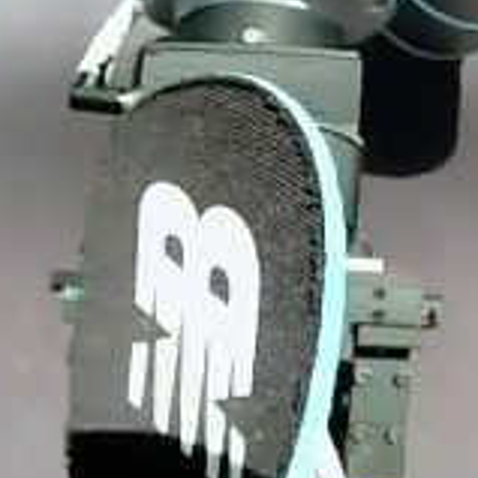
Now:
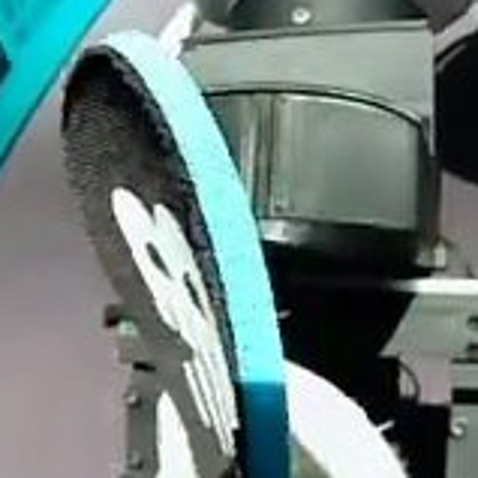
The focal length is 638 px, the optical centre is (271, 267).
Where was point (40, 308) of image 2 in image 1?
out of view
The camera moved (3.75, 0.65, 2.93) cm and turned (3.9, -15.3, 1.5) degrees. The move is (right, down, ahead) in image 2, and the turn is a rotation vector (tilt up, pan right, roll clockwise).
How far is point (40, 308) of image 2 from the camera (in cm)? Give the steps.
Same point in image 1: out of view, so can't triangulate
Depth by eye ≈ 33.1 cm
